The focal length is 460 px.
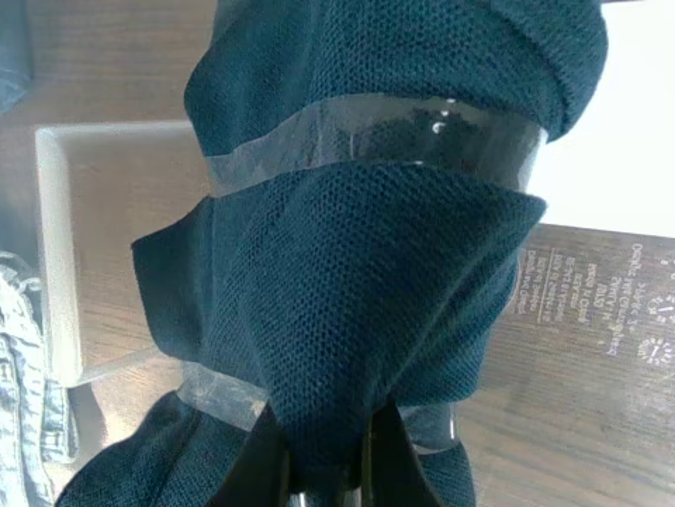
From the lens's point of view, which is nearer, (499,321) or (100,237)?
(100,237)

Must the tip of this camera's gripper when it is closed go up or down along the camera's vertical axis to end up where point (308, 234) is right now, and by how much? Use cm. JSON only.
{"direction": "up", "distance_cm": 3.8}

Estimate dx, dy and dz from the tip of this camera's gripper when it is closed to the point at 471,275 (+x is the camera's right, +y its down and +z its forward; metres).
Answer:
(0.035, -0.030, 0.001)

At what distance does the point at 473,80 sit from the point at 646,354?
0.135m

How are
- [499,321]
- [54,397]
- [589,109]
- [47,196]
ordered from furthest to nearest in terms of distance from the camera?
[54,397] → [499,321] → [589,109] → [47,196]

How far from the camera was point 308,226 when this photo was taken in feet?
0.280

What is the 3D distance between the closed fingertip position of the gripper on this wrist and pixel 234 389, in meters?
0.019

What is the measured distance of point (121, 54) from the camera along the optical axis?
0.805 feet

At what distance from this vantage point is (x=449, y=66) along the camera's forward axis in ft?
0.293

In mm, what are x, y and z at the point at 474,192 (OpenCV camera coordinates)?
(25, -11, 86)

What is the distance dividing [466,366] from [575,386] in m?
0.103

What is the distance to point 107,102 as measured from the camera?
25.6cm

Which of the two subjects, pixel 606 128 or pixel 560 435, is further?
pixel 560 435

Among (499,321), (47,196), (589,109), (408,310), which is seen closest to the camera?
(408,310)

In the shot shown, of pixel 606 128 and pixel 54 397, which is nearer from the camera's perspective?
pixel 606 128

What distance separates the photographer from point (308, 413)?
79 mm

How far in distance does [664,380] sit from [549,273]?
2.07 inches

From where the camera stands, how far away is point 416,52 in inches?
3.52

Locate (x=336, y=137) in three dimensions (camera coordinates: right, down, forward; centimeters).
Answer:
(0.0, -2.5, 9.7)

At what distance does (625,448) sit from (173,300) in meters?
0.174

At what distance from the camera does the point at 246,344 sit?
0.318ft

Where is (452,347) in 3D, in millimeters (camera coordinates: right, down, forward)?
(24, 20, 101)

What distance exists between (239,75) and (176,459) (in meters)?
0.100

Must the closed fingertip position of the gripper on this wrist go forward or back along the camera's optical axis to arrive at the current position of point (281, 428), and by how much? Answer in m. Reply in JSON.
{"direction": "back", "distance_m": 0.018}

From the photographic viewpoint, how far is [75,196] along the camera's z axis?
146mm

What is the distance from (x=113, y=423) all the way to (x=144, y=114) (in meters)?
0.207

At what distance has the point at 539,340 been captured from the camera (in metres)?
0.183
